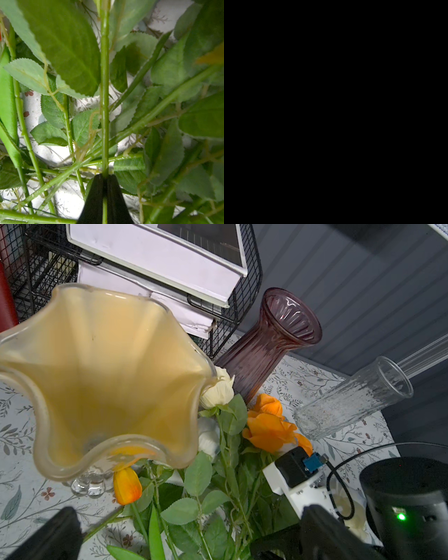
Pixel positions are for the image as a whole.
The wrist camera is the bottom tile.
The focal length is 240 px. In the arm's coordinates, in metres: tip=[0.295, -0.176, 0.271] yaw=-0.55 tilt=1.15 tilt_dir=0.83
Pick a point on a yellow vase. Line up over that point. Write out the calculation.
Yellow vase: at (103, 370)
Where the gripper would land: (109, 551)
Offset right in the picture ≈ -0.049 m
Offset up in the picture ≈ 0.130 m
Picture right, in the arm's axes = (cos(yaw), sin(yaw)) = (cos(-0.55), sin(-0.55)) = (0.853, -0.523)
Picture up, in the arm's axes = (-sin(yaw), cos(yaw)) = (0.523, 0.853)
Move = offset right · picture right + offset up · picture up = -0.049 · (0.853, -0.523) + 0.130 · (0.523, 0.853) = (0.026, 0.137) m
Target = tip + move = (0.295, -0.176) + (0.026, 0.137) = (0.321, -0.039) m
Length of the move = √(0.026² + 0.137²) = 0.139 m
Lined up before moving (within 0.02 m)? 0.139 ≥ 0.02, so no
